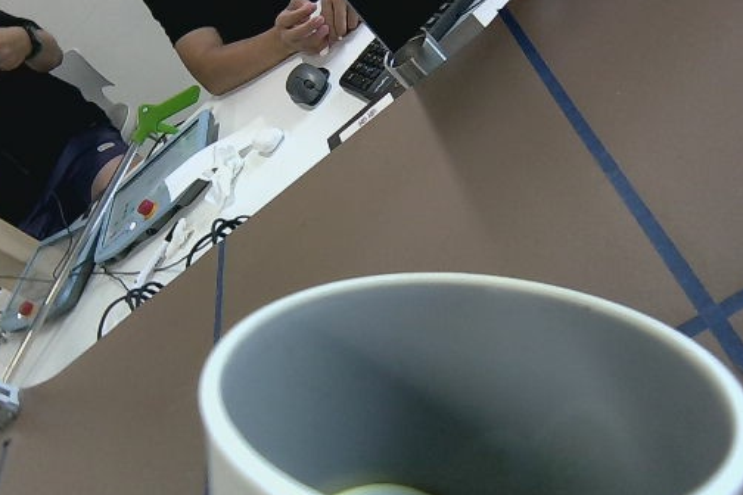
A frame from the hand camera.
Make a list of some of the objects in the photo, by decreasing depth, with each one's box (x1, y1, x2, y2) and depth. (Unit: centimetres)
1. green handled grabber tool: [3, 85, 200, 383], 131.6 cm
2. crumpled white tissue: [199, 143, 245, 209], 110.3 cm
3. black computer mouse: [286, 62, 330, 106], 107.3 cm
4. black keyboard: [339, 38, 397, 102], 96.8 cm

